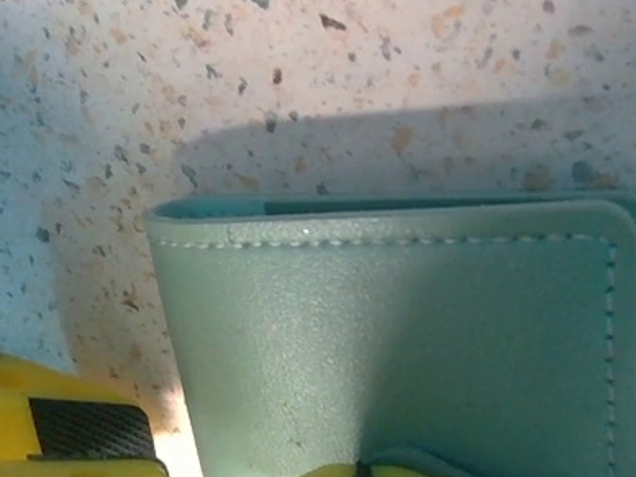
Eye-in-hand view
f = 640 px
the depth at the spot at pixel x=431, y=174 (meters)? about 0.093 m
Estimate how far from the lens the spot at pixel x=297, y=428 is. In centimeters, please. about 9.8 cm
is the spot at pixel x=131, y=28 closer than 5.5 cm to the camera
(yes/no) no
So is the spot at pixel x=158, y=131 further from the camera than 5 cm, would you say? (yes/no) yes
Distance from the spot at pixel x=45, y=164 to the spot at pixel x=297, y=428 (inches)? about 2.9 in
